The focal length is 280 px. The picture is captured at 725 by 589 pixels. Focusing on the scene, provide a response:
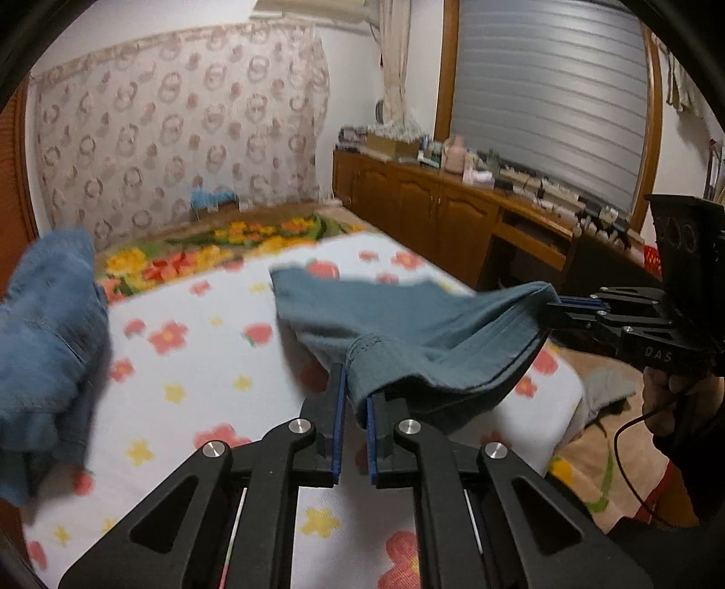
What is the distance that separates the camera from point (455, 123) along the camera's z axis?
1524 mm

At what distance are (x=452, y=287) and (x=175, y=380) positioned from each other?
0.389 meters

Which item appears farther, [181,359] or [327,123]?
[327,123]

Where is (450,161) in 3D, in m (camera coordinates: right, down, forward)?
(0.590, -0.889, 1.490)

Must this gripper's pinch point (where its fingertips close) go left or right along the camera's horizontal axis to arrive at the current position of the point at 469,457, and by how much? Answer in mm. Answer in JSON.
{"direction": "right", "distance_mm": 33}

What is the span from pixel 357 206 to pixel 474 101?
3.790 feet

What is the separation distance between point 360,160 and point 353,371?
197.7 cm

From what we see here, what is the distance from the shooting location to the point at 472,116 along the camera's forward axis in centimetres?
139.4

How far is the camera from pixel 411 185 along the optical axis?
4.925 ft

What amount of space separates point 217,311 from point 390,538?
308 millimetres

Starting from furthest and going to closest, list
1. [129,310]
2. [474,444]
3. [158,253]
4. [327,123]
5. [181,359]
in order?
1. [327,123]
2. [158,253]
3. [129,310]
4. [181,359]
5. [474,444]

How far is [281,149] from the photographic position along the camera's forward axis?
1.738 m

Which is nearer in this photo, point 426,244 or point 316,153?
point 426,244

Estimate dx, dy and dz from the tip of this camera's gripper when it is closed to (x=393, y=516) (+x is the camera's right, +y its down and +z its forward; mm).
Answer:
(29, 116, 29)

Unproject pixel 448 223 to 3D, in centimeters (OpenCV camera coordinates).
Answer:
(50.3, -43.9, 138.9)

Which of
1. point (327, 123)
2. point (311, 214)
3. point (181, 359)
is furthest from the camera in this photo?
point (327, 123)

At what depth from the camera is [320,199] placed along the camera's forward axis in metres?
2.125

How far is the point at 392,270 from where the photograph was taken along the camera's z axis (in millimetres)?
435

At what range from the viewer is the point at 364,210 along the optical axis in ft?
6.321

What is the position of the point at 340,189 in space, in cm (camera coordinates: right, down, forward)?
(-10.8, -92.4, 209.1)

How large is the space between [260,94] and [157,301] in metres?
1.829

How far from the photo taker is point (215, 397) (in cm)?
22.9

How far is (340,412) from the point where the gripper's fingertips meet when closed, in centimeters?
4.6

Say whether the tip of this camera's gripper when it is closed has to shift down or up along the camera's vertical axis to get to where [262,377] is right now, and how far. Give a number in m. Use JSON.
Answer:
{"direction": "down", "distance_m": 0.034}

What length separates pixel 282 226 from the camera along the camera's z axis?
3.969 feet

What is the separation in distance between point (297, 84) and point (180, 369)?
80.98 inches

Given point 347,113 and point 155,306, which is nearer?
point 155,306
